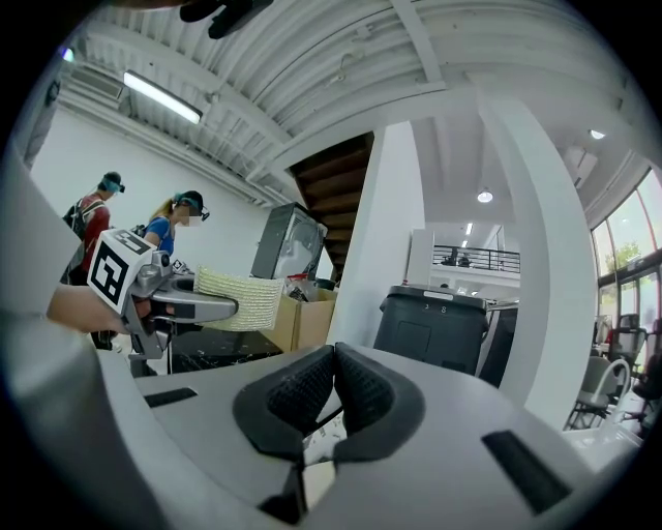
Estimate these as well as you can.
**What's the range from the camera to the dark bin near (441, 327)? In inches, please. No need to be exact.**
25

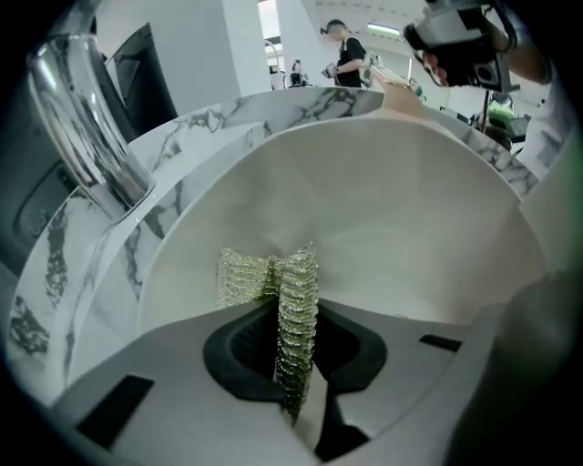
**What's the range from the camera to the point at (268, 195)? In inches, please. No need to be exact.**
4

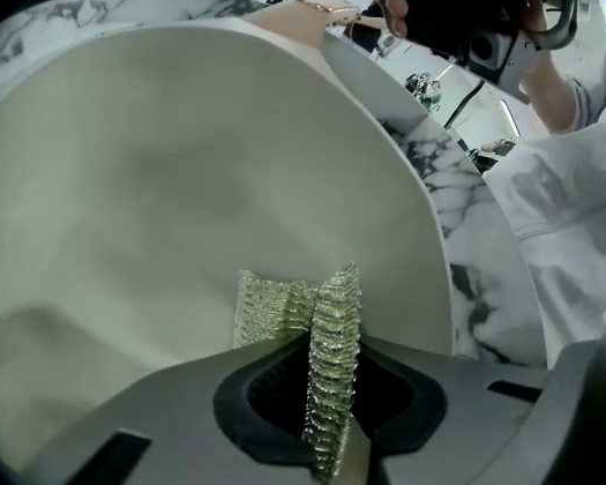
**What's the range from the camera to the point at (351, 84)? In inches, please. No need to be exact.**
5

